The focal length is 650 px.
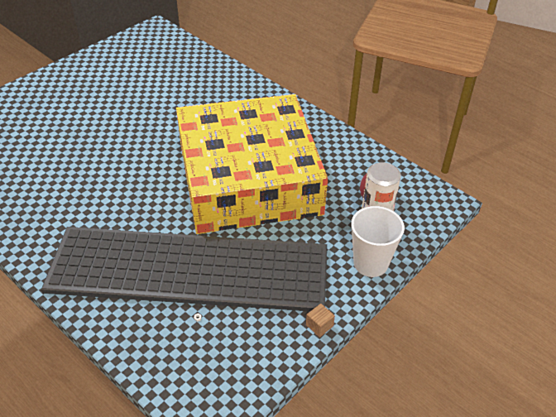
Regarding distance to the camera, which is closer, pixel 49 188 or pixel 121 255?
pixel 121 255

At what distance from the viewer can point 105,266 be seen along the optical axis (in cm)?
103.8

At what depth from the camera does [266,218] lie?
1.115 meters

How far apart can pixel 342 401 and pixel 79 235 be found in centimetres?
98.9

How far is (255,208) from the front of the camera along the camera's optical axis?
3.583 feet

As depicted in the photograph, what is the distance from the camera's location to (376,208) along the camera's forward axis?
1028 millimetres

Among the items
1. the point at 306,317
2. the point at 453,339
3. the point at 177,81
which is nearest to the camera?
the point at 306,317

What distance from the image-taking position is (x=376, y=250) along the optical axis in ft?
3.232

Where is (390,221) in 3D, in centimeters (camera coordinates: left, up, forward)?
(-17.9, -2.0, 103.1)

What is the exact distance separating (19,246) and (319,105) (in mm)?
1788

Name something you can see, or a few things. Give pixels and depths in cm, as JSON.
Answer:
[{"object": "keyboard", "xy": [189, 269], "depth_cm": 103.9}, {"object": "box", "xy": [250, 163], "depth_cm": 109.9}, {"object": "cup", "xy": [378, 232], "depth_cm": 105.7}, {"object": "cube", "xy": [320, 320], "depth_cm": 95.6}]

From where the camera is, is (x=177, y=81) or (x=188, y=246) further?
(x=177, y=81)

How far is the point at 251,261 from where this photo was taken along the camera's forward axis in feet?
3.451

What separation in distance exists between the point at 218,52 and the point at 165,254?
0.610 metres

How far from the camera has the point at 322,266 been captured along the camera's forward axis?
104.6 centimetres

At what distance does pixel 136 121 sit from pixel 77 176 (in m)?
0.181

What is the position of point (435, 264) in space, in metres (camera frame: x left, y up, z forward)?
(-0.517, -0.183, 2.123)

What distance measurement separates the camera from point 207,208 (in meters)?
1.068
